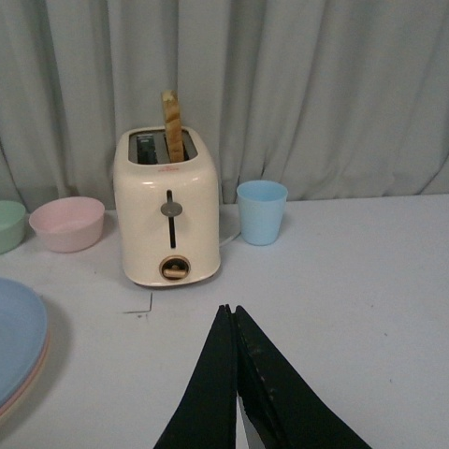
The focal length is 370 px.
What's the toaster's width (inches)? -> 4.8 inches
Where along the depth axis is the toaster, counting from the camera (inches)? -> 16.5 inches
